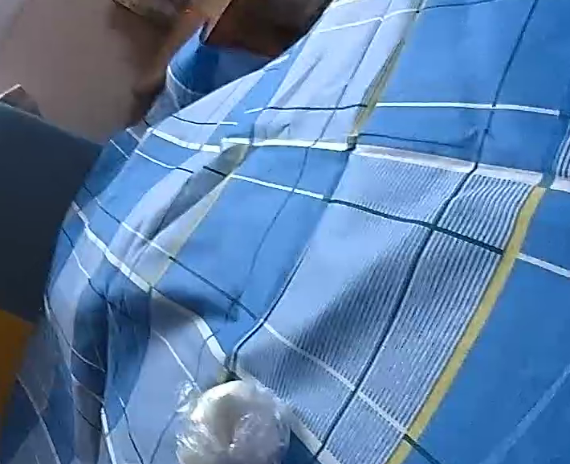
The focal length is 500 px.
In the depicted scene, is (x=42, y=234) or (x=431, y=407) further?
(x=42, y=234)

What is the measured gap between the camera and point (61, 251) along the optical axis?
772 millimetres

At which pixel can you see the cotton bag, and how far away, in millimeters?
(234, 433), 259 millimeters

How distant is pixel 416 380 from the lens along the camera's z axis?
0.716ft

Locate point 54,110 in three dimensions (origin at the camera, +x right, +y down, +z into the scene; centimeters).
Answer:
(-56.8, -33.4, 113.8)

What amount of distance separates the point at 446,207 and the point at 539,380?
107 mm

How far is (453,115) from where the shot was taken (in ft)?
0.904

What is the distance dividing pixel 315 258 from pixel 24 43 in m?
1.151

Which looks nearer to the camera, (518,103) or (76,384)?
(518,103)

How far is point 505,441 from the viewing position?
0.168 m

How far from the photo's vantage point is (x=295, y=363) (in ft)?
0.940

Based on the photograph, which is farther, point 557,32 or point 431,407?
point 557,32

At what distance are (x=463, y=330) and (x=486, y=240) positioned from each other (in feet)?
0.148

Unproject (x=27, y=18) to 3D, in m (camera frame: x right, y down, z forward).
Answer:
(-0.638, -0.597, 1.081)

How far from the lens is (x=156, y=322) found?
45.3cm

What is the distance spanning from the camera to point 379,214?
0.287 m

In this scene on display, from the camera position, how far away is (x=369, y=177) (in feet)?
1.021

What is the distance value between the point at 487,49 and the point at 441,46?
4.2 cm
